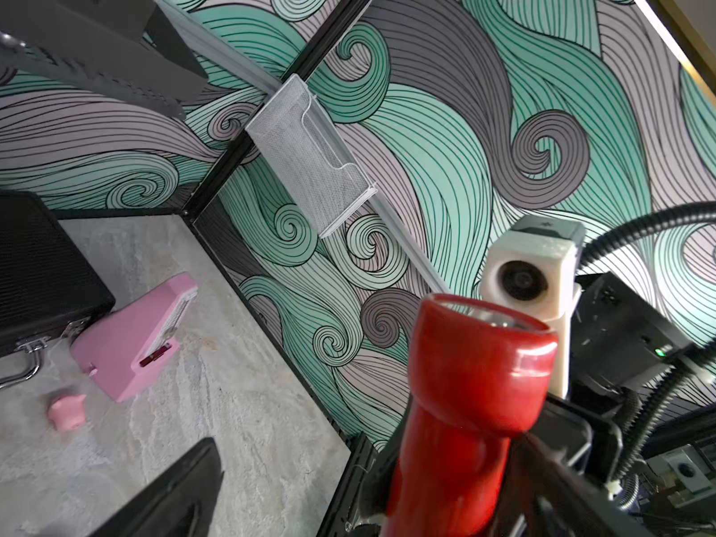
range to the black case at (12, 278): 39.5 centimeters
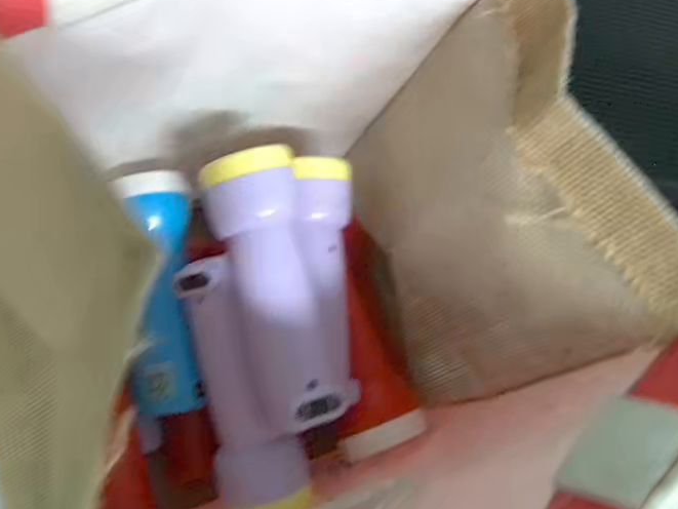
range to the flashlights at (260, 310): 33.3 centimeters
